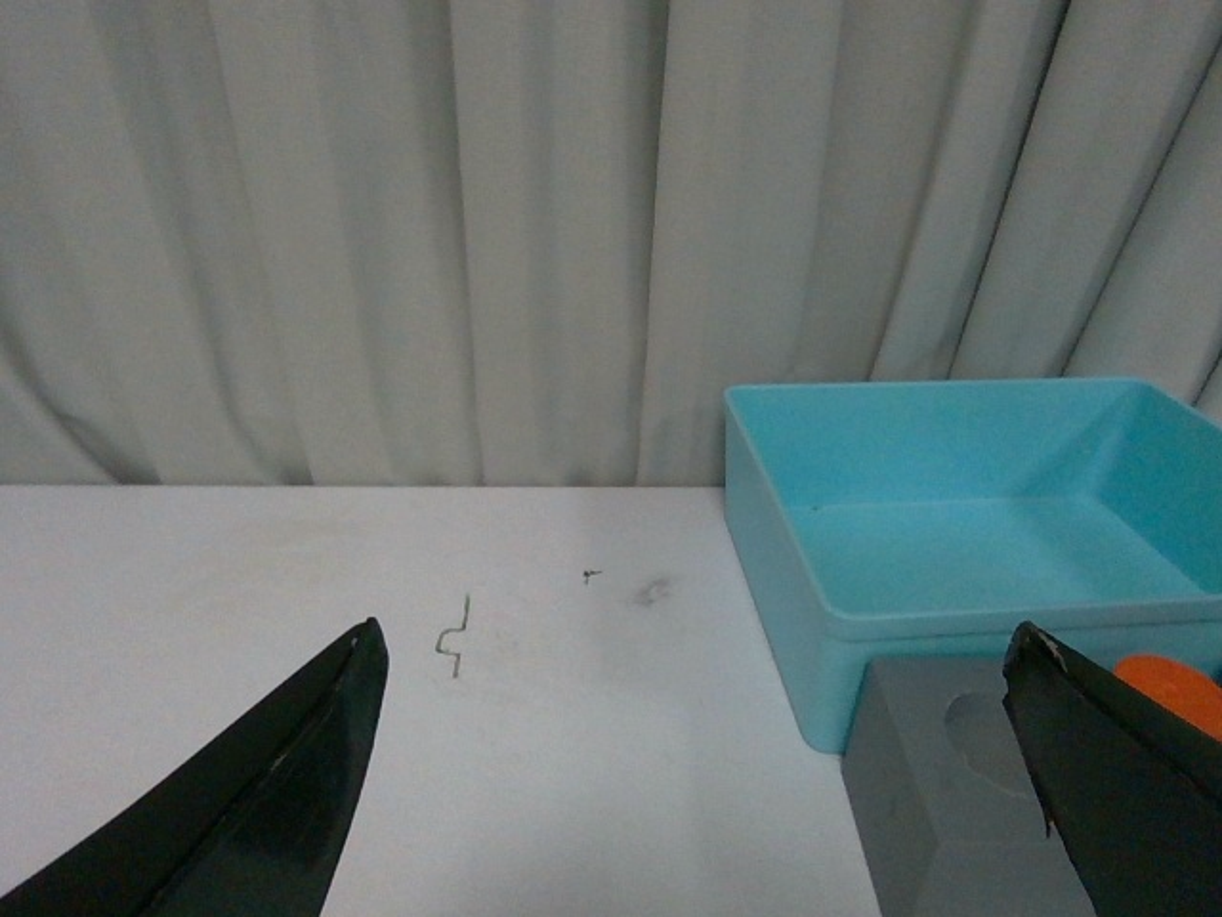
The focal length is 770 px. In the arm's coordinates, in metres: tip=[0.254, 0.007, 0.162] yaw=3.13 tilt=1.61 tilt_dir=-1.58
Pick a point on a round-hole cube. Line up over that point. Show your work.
Round-hole cube: at (934, 805)
Where the gripper would land: below the picture
Gap right in the picture ≈ 0.117 m
Gap up in the picture ≈ 0.108 m
Picture right, in the arm's axes = (cos(yaw), sin(yaw)) = (cos(3.13), sin(3.13)) = (-1.000, 0.012)
Picture up, in the arm's axes = (-sin(yaw), cos(yaw)) = (-0.012, -1.000)
Move = gap right × picture right + gap up × picture up = 0.117 × (-1.000, 0.012) + 0.108 × (-0.012, -1.000) = (-0.118, -0.107) m
Goal = tip + move = (0.254, 0.007) + (-0.118, -0.107) = (0.136, -0.100) m
Distance to move = √((-0.118)² + (-0.107)²) = 0.159 m
Already lined up (within 0.02 m)? 0.159 ≥ 0.02, so no
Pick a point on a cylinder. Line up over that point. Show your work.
Cylinder: at (1171, 686)
Where the gripper would land: below the picture
Gap right in the picture ≈ 0.241 m
Gap up in the picture ≈ 0.167 m
Picture right, in the arm's axes = (cos(yaw), sin(yaw)) = (cos(3.13), sin(3.13)) = (-1.000, 0.012)
Picture up, in the arm's axes = (-sin(yaw), cos(yaw)) = (-0.012, -1.000)
Move = gap right × picture right + gap up × picture up = 0.241 × (-1.000, 0.012) + 0.167 × (-0.012, -1.000) = (-0.243, -0.164) m
Goal = tip + move = (0.254, 0.007) + (-0.243, -0.164) = (0.011, -0.157) m
Distance to move = √((-0.243)² + (-0.164)²) = 0.293 m
Already lined up (within 0.02 m)? 0.293 ≥ 0.02, so no
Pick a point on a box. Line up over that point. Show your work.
Box: at (804, 572)
Where the gripper would land: below the picture
Gap right in the picture ≈ 0.089 m
Gap up in the picture ≈ 0.220 m
Picture right, in the arm's axes = (cos(yaw), sin(yaw)) = (cos(3.13), sin(3.13)) = (-1.000, 0.012)
Picture up, in the arm's axes = (-sin(yaw), cos(yaw)) = (-0.012, -1.000)
Move = gap right × picture right + gap up × picture up = 0.089 × (-1.000, 0.012) + 0.220 × (-0.012, -1.000) = (-0.092, -0.219) m
Goal = tip + move = (0.254, 0.007) + (-0.092, -0.219) = (0.162, -0.212) m
Distance to move = √((-0.092)² + (-0.219)²) = 0.238 m
Already lined up (within 0.02 m)? 0.238 ≥ 0.02, so no
